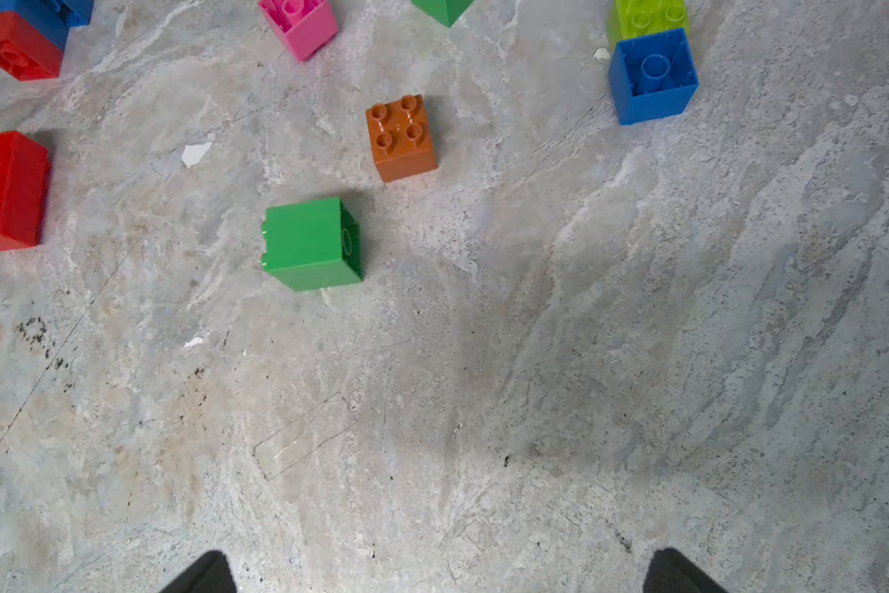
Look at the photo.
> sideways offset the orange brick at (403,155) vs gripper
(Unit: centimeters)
left by 1.6 centimeters
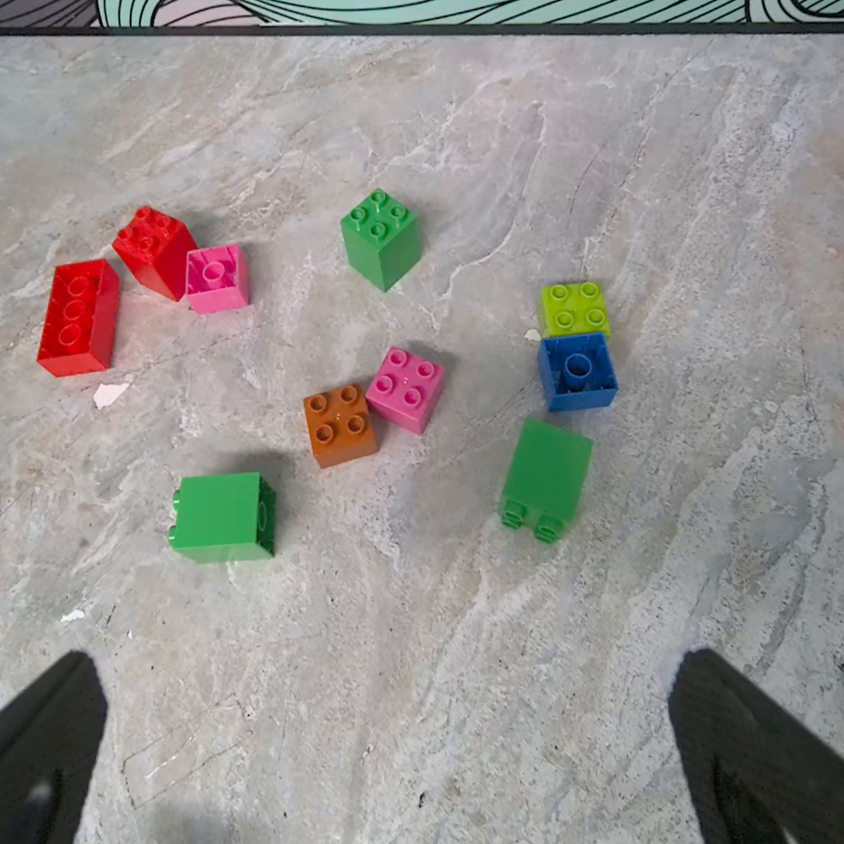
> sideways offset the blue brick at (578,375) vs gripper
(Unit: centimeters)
right by 10.3 centimeters
